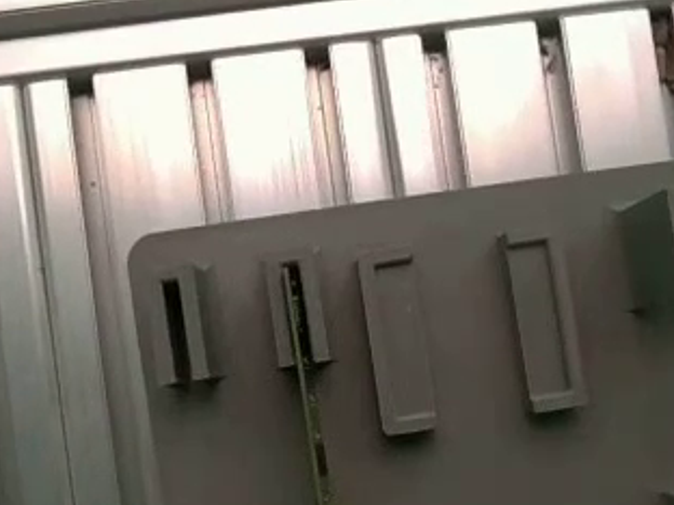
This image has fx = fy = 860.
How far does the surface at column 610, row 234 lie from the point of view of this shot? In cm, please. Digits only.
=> 28.1
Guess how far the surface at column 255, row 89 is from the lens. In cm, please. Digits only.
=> 29.4
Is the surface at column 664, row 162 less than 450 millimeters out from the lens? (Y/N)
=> Y
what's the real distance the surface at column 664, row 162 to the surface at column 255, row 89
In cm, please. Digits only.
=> 13.9
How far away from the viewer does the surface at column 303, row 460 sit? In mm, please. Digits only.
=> 269
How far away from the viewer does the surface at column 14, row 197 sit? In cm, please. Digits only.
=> 28.8
